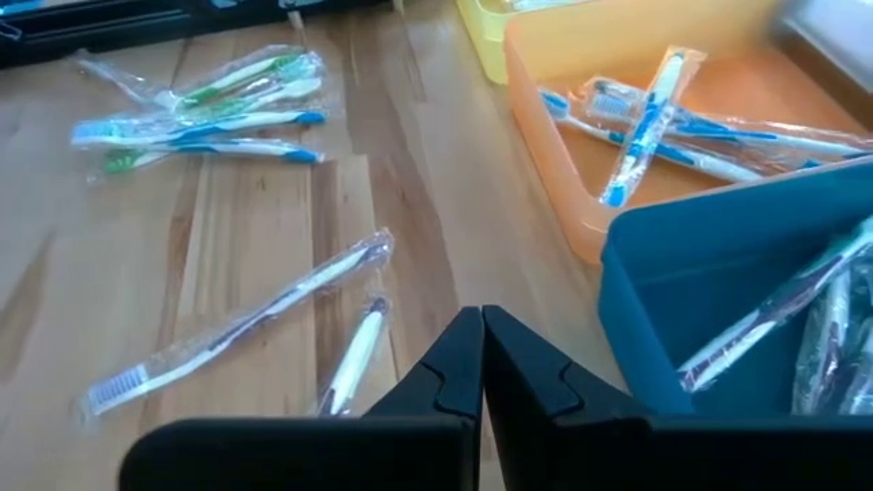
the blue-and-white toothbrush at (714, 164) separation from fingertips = 260mm
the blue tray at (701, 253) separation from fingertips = 196mm
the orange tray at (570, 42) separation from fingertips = 300mm
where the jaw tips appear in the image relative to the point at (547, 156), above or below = below
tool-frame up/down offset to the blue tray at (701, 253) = 36mm down
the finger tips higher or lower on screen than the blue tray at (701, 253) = lower
